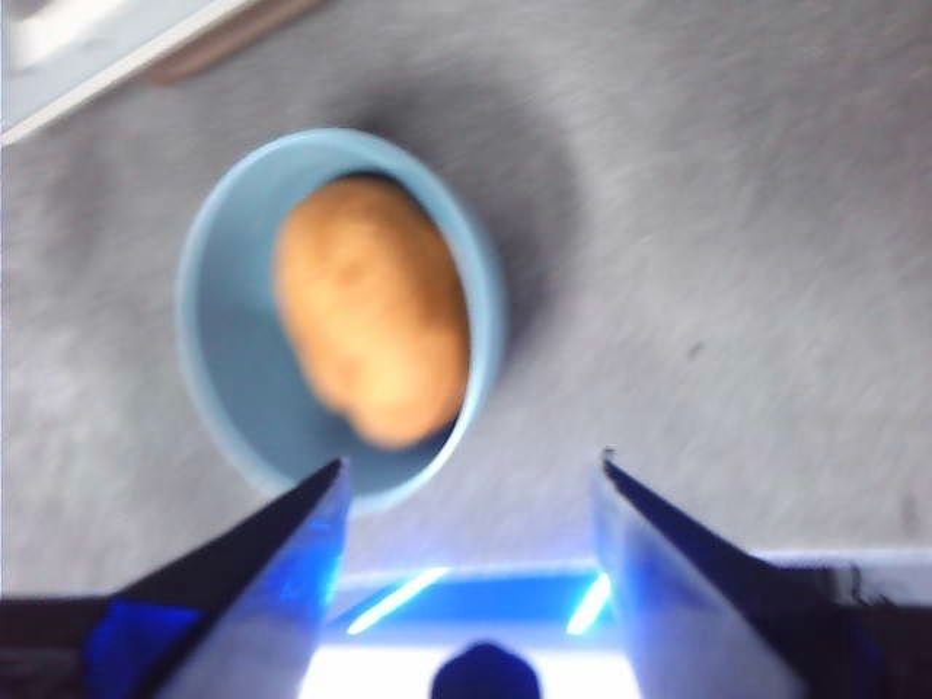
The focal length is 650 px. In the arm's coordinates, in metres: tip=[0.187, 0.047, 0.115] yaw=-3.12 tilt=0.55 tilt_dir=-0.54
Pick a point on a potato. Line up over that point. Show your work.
Potato: pixel (367, 280)
Going straight down, the gripper lands at: (616, 398)
Offset right in the picture: about -0.061 m
Offset up in the picture: about 0.039 m
Picture right, in the arm's axes = (cos(yaw), sin(yaw)) = (cos(-3.12), sin(-3.12)) = (-1.000, -0.022)
Picture up, in the arm's axes = (-sin(yaw), cos(yaw)) = (0.022, -1.000)
Move = offset right * picture right + offset up * picture up = -0.061 * (-1.000, -0.022) + 0.039 * (0.022, -1.000) = (0.062, -0.038) m
Target = tip + move = (0.187, 0.047) + (0.062, -0.038) = (0.249, 0.009) m
Length of the move = sqrt(0.062^2 + (-0.038)^2) = 0.073 m
Lined up already (within 0.02 m)? 0.073 >= 0.02, so no
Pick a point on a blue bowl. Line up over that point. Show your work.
Blue bowl: pixel (264, 415)
Going straight down, the gripper lands at: (616, 398)
Offset right in the picture: about -0.119 m
Offset up in the picture: about -0.010 m
Picture right, in the arm's axes = (cos(yaw), sin(yaw)) = (cos(-3.12), sin(-3.12)) = (-1.000, -0.022)
Picture up, in the arm's axes = (-sin(yaw), cos(yaw)) = (0.022, -1.000)
Move = offset right * picture right + offset up * picture up = -0.119 * (-1.000, -0.022) + (-0.010) * (0.022, -1.000) = (0.119, 0.013) m
Target = tip + move = (0.187, 0.047) + (0.119, 0.013) = (0.306, 0.060) m
Length of the move = sqrt(0.119^2 + 0.013^2) = 0.120 m
Lined up already (within 0.02 m)? 0.120 >= 0.02, so no
